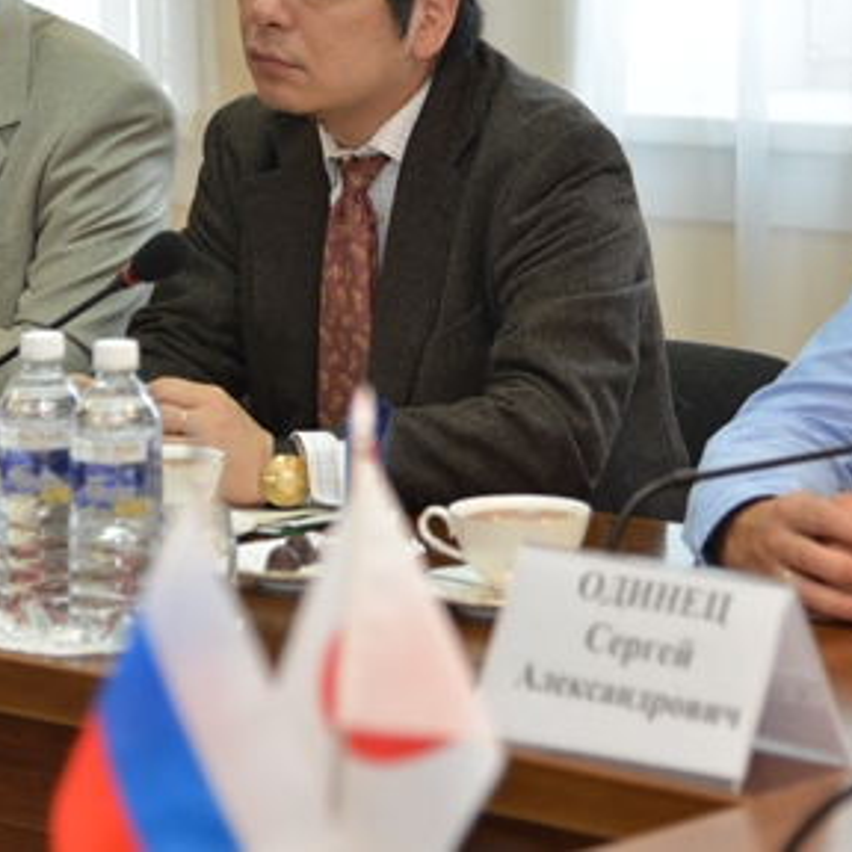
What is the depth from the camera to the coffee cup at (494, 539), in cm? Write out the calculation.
Edges: (417, 529), (588, 529)
Physical size across the line of sight: about 12.3 cm
Size in pixels = 588 - 417 = 171 px
Focal length: about 4090 px
Distance = focal length * physical size / size in pixels = 4090 * 12.3 / 171 = 294.2 cm
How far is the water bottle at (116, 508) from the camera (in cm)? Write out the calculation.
Edges: (116, 338), (116, 642)
Physical size across the line of sight: about 21.1 cm
Size in pixels = 642 - 338 = 304 px
Distance = focal length * physical size / size in pixels = 4090 * 21.1 / 304 = 283.9 cm
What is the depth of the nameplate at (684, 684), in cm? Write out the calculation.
Edges: (480, 677), (846, 752)
Physical size across the line of sight: about 22.4 cm
Size in pixels = sqrt((846 - 480)^2 + (752 - 677)^2) = 374 px
Distance = focal length * physical size / size in pixels = 4090 * 22.4 / 374 = 245.0 cm
